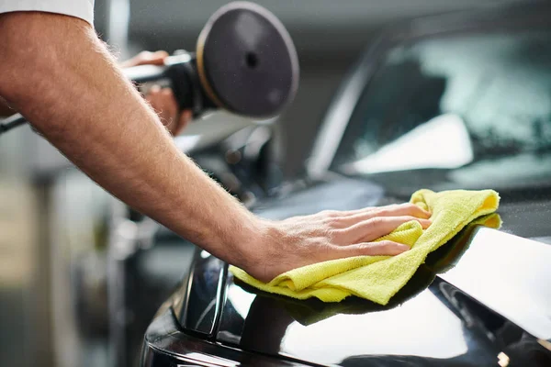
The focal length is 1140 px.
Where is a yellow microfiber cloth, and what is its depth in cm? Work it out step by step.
Pixel: (384, 268)
Edge pixels: (263, 290), (498, 200)
Span in the image = √((498 - 263)² + (290 - 200)²) = 252 px
True span ≈ 24.5 cm
Distance = focal length × true span / span in the image = 1140 × 24.5 / 252 = 110.8 cm
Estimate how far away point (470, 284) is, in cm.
105.1
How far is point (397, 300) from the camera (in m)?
1.063
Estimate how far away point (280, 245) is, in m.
1.156
